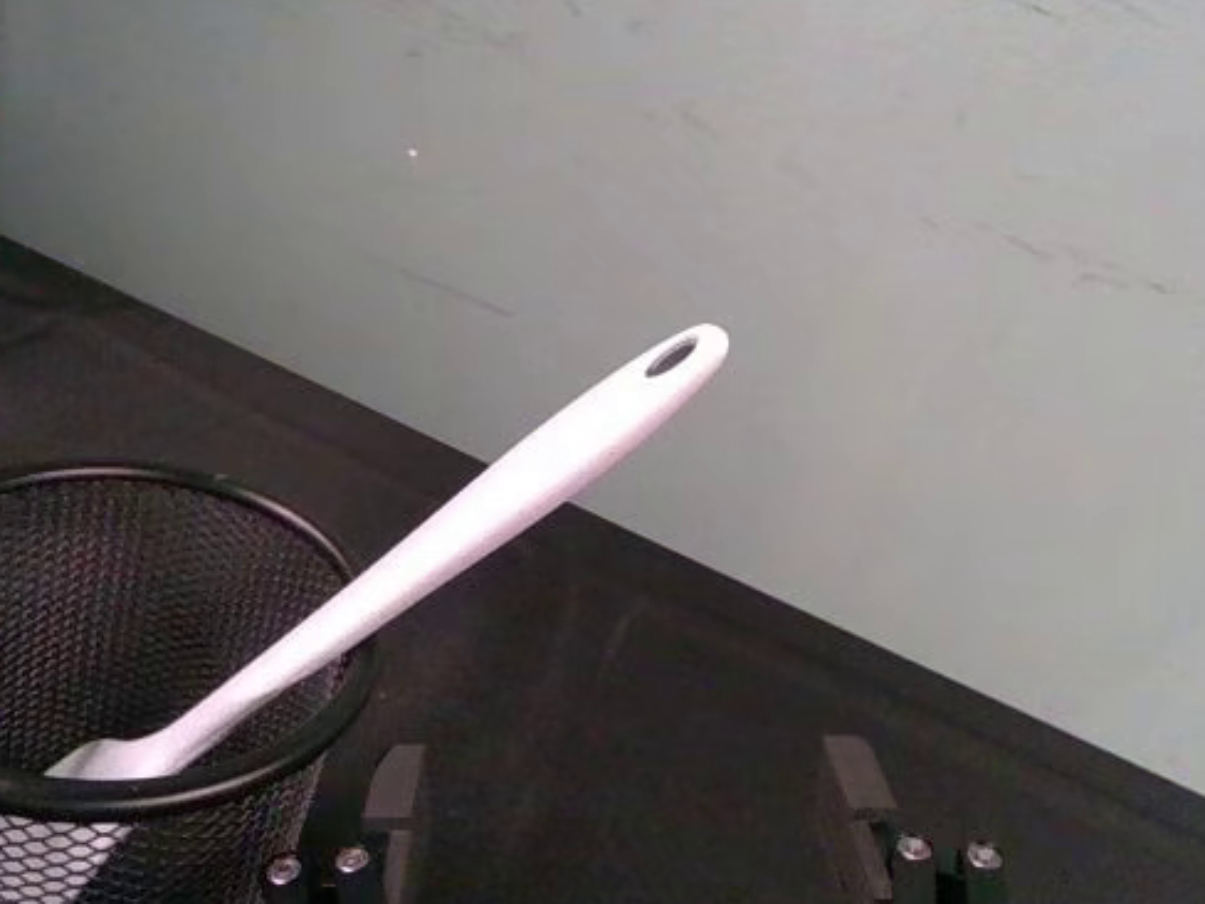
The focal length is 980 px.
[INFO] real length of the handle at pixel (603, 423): 132 millimeters.
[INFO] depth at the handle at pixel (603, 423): 166 millimeters.
